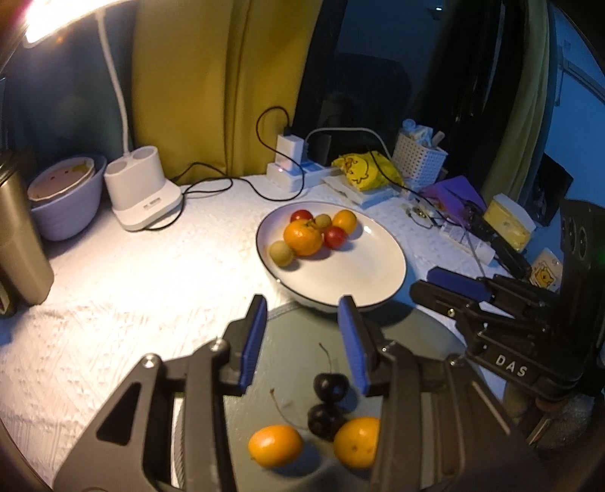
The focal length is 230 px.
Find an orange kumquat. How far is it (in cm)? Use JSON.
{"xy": [345, 221], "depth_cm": 29.8}
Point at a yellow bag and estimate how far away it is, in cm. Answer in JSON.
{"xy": [362, 170], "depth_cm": 38.6}
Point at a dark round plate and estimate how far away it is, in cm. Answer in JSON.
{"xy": [295, 341], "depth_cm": 19.5}
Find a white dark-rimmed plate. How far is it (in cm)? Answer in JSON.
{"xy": [378, 272], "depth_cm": 27.0}
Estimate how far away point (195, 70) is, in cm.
21.9
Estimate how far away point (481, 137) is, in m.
0.701
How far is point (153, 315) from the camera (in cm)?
18.0
